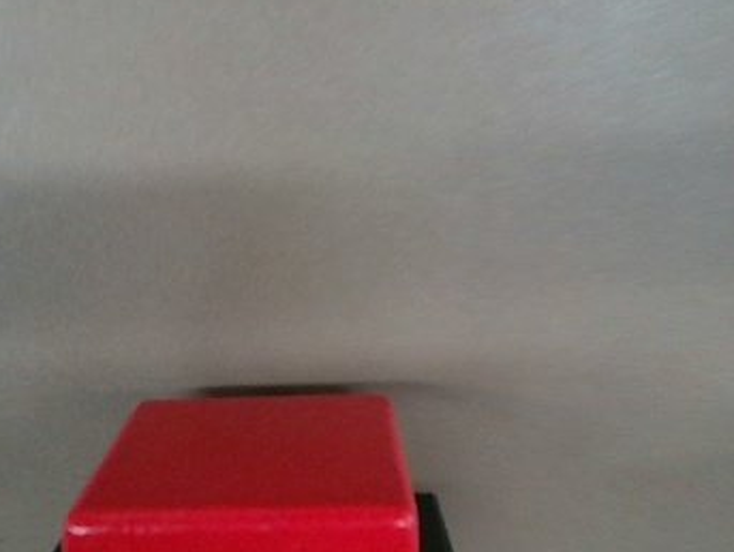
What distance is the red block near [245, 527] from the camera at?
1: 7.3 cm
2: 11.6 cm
2: 11.6 cm
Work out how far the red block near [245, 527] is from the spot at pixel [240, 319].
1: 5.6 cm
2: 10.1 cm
1: 5.6 cm
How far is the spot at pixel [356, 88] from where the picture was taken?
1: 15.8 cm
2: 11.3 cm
1: 15.8 cm
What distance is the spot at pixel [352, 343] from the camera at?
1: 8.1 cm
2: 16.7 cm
2: 16.7 cm
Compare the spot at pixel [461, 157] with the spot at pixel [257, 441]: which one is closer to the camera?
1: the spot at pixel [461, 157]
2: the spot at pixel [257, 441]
2: the spot at pixel [257, 441]
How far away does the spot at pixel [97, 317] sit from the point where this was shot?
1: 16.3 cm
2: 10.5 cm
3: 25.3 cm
1: 16.3 cm
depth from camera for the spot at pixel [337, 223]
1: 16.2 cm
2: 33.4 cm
1: 16.2 cm
